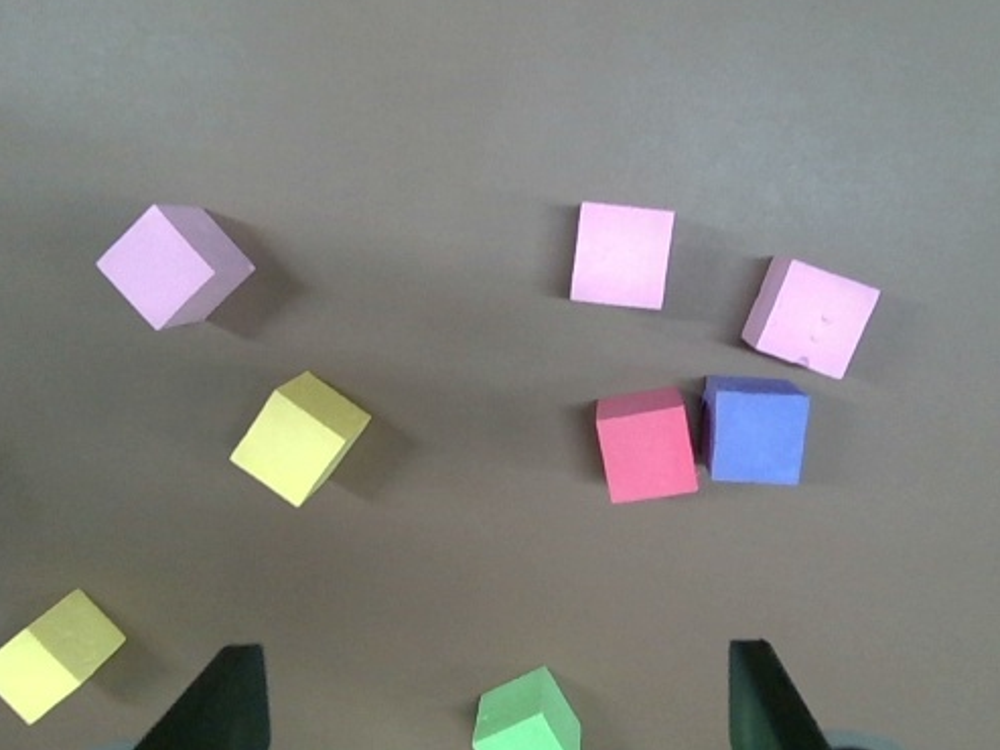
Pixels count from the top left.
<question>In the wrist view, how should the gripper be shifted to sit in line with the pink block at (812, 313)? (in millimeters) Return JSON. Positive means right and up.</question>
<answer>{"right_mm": 179, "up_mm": 54}</answer>
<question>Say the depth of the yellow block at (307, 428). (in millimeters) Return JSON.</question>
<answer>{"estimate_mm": 534}</answer>
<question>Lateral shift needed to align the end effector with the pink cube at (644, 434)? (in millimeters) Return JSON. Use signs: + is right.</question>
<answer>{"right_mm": 75}</answer>
